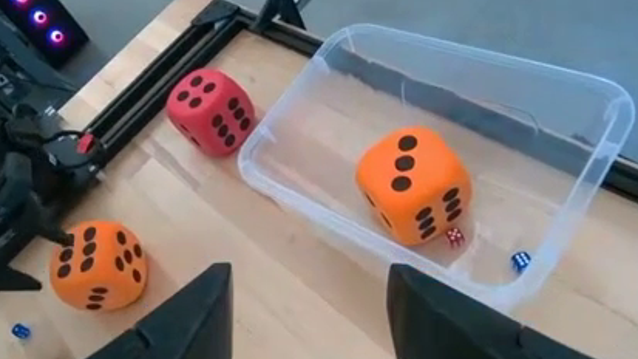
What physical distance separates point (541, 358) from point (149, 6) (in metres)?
2.751

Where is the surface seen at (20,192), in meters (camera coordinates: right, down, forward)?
(-0.282, 0.012, 0.447)

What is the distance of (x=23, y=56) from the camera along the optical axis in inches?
78.99

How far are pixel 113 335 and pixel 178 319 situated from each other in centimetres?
54.3

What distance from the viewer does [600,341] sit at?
42.0 cm

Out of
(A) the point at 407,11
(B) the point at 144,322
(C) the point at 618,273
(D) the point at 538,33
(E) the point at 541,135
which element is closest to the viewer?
(B) the point at 144,322

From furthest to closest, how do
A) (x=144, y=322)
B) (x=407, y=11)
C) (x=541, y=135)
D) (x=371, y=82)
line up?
1. (x=407, y=11)
2. (x=371, y=82)
3. (x=541, y=135)
4. (x=144, y=322)

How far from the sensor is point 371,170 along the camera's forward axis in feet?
1.553

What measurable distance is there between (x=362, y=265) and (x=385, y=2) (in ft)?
5.585

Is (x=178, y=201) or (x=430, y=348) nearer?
(x=430, y=348)

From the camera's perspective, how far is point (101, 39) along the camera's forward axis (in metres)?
2.484

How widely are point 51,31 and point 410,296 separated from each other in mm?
2735

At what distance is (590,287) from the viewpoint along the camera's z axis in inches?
17.51

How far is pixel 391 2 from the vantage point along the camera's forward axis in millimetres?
2001

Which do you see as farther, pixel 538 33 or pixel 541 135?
pixel 538 33

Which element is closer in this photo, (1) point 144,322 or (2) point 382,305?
(1) point 144,322

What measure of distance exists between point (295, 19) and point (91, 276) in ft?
1.592

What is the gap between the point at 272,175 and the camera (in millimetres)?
606

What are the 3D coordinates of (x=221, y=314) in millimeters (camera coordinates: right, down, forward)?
(-17, 23, 84)

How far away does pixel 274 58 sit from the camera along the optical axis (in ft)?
2.362

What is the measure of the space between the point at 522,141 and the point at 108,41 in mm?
2398

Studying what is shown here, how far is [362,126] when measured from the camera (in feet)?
2.001

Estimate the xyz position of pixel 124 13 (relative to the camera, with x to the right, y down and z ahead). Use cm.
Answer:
(-101.7, -86.6, 255.3)
